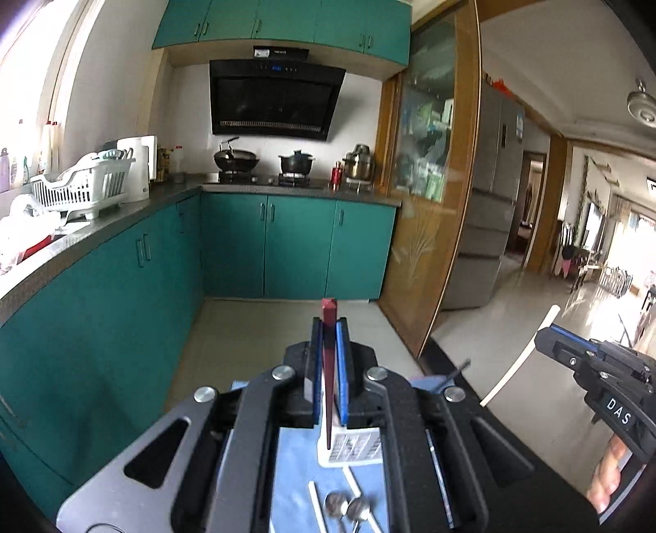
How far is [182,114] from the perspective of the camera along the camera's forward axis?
1.483 meters

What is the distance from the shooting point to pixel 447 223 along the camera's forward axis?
1175 mm

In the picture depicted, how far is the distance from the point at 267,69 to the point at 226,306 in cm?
159.6

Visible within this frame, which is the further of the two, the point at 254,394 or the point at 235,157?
the point at 235,157

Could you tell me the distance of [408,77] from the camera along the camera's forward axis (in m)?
1.425

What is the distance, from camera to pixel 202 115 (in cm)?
153.3

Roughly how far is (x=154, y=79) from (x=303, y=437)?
1.963 m

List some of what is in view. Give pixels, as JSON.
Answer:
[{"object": "red chopstick", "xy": [328, 369]}]

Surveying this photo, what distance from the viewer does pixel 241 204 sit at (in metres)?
1.418

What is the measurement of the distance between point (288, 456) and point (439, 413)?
0.431 m

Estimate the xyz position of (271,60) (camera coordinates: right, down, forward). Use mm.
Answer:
(-361, -1290, 1214)

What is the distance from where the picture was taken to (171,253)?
982 millimetres

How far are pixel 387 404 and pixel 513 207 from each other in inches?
88.61

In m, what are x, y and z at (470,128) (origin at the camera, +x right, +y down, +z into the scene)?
(0.677, -0.629, 0.941)

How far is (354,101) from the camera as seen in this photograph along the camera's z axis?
1.786 m

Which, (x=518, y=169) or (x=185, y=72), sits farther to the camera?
(x=518, y=169)

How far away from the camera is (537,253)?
3.206 meters

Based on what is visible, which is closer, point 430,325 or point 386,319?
point 430,325
